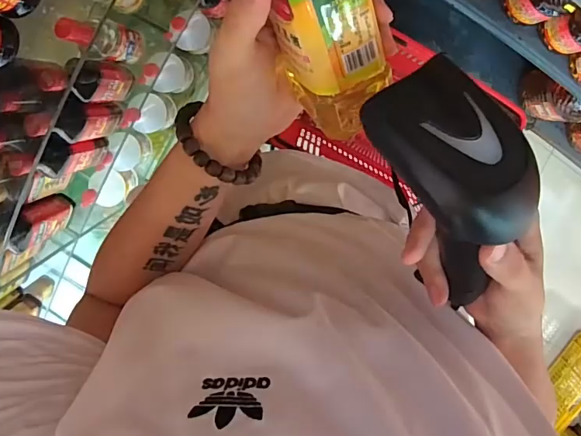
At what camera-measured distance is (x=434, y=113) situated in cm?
21.5

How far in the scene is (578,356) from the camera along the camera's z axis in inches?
68.59

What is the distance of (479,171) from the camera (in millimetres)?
213

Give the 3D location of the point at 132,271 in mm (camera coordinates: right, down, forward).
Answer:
(-134, 48, 391)

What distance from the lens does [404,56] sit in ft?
3.078

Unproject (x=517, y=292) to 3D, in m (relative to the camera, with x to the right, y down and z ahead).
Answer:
(0.136, 0.048, 0.262)

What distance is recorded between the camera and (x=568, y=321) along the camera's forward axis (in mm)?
1835

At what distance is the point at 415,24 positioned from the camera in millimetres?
1399

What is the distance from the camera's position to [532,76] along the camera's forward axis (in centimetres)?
121.1

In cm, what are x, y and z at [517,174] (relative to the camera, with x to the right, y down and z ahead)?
(11.0, -1.8, 21.2)

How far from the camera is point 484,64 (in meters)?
1.373

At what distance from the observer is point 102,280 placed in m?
0.406
